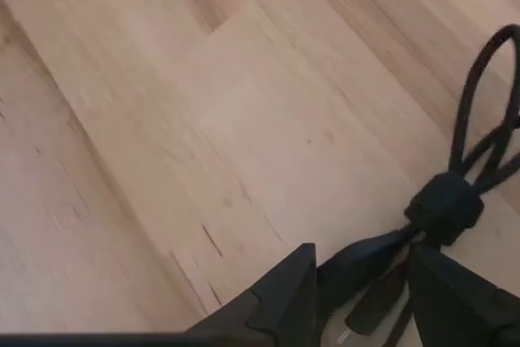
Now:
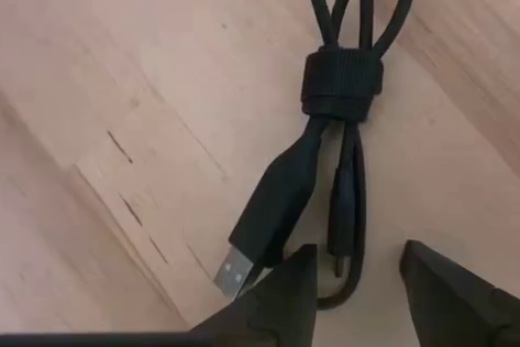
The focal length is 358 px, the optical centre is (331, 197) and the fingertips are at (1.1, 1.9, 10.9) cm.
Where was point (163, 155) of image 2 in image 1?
[249, 250]
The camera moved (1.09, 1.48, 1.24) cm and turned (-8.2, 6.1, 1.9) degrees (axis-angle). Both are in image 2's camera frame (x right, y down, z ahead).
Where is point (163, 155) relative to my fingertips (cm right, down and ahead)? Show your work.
Same point in image 1: (249, 250)
Lens distortion: small
Without the rotation = (249, 250) rotated by (8.2, -6.1, -1.9) degrees = (210, 203)
Disparity in y = 203 - 155 = 48 px
Pixels from centre = 203 - 197 = 6 px
Depth = (focal length · move down - pixels from centre · move ahead) / disparity = (358 · 1.48 - 6 · 1.24) / 48 = (529.84 - 7.44) / 48 = 522.4 / 48 = 10.9 cm
Right of the camera = (x - centre x) · depth / focal length = (163 - 331) · 10.9 / 358 = -5.1 cm
Down from the camera = (y - centre y) · depth / focal length = (155 - 197) · 10.9 / 358 = -1.3 cm
From the fingertips = (right, down, depth) - fingertips = (-5.1, -1.3, 10.9) - (1.1, 1.9, 10.9) = (-6.2, -3.2, 0.0) cm
If I closed now, would that point be between the fingertips? no
